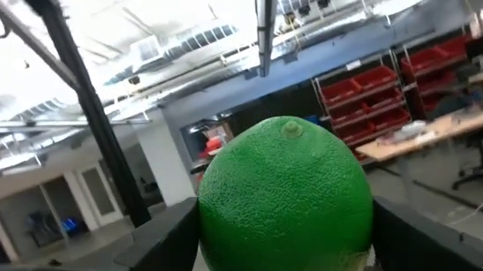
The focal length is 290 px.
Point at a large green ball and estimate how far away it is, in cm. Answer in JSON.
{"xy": [285, 210], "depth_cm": 8.5}
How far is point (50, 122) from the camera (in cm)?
401.9
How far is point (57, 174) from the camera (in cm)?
475.6
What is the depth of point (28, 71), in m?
3.37
